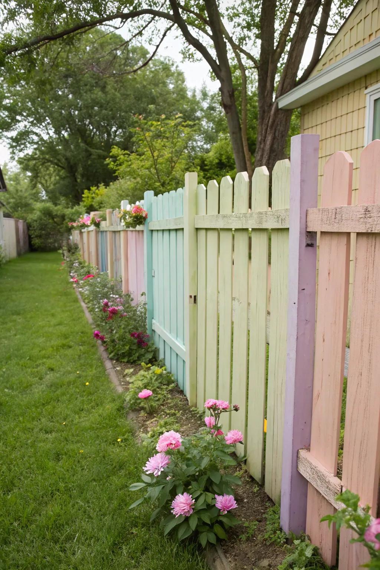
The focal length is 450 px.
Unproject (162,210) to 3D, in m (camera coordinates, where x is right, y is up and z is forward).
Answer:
(-0.27, 0.74, 4.45)

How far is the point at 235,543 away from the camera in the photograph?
2.04 meters

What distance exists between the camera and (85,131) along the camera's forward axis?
106ft

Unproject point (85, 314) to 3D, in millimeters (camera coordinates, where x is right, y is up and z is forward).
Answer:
(-1846, -520, 7844)

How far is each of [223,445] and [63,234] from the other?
88.1ft

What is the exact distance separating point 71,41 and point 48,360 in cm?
889

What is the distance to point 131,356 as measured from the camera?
494 centimetres

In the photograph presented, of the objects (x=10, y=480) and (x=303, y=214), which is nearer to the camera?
(x=303, y=214)

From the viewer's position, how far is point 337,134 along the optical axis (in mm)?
6504

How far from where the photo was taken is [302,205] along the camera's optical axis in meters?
1.82

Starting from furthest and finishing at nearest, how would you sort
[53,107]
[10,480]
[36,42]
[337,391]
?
[53,107]
[36,42]
[10,480]
[337,391]

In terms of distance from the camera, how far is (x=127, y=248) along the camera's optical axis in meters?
6.73

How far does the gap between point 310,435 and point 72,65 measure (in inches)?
535

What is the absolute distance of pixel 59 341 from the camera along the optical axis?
5.99 metres

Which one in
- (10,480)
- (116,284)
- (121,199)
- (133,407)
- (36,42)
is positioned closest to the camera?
(10,480)

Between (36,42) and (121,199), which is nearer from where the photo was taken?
(36,42)

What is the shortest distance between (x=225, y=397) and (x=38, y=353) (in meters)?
3.37

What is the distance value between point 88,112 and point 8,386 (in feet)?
97.7

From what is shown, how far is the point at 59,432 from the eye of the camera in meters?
3.40

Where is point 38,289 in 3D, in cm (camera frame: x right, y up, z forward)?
(-381, -11, 1116)

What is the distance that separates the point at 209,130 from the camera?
33844 millimetres

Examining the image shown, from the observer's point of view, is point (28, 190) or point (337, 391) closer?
point (337, 391)

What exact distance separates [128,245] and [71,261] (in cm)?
900
